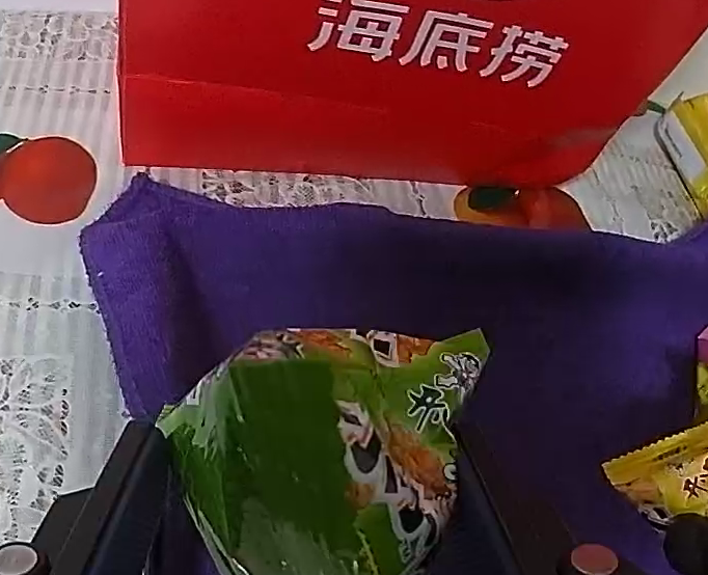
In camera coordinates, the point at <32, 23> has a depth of 28 cm.
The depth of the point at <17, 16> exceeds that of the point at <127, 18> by 9 cm.
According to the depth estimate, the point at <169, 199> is 21 cm from the camera.
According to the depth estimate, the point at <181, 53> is 21 cm from the camera.
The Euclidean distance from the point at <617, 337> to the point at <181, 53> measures 22 cm.
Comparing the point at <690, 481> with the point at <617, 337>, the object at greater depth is the point at <617, 337>.
